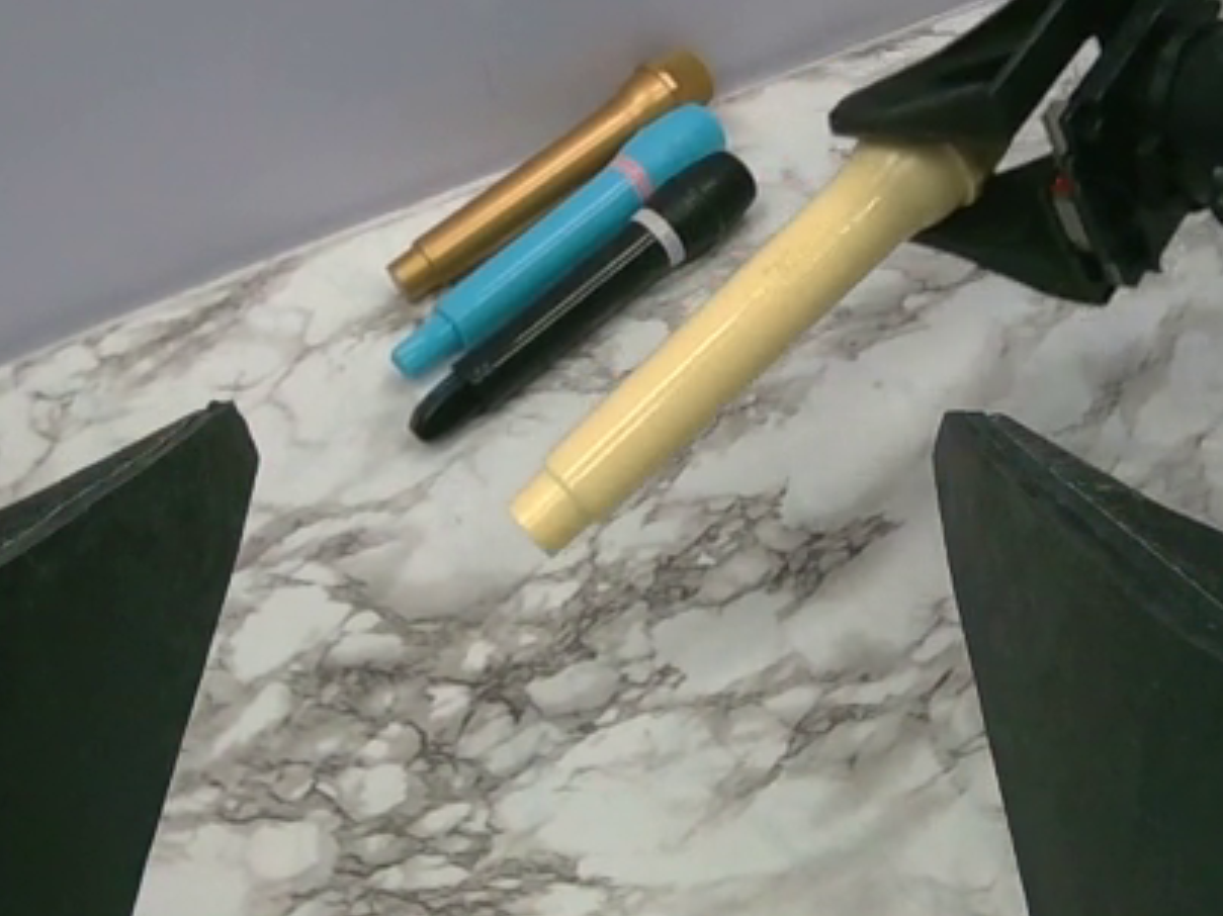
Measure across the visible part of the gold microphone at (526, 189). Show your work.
Physical size ≈ 23.2 cm
Edge pixels: (395, 285), (702, 63)
Size in pixels = sqrt((702 - 395)^2 + (285 - 63)^2) = 379 px
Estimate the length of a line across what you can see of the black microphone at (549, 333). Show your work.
Physical size ≈ 23.1 cm
Edge pixels: (427, 438), (745, 166)
Size in pixels = sqrt((745 - 427)^2 + (438 - 166)^2) = 418 px
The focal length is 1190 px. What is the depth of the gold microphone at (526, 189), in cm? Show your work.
Distance = focal length * physical size / size in pixels = 1190 * 23.2 / 379 = 72.8 cm
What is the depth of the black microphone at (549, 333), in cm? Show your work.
Distance = focal length * physical size / size in pixels = 1190 * 23.1 / 418 = 65.8 cm
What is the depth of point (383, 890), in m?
0.475
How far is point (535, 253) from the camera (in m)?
0.655
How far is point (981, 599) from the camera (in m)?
0.133
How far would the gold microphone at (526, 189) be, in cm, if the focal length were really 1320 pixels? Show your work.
Distance = focal length * physical size / size in pixels = 1320 * 23.2 / 379 = 80.8 cm
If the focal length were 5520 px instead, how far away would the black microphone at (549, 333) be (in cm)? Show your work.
Distance = focal length * physical size / size in pixels = 5520 * 23.1 / 418 = 305.1 cm
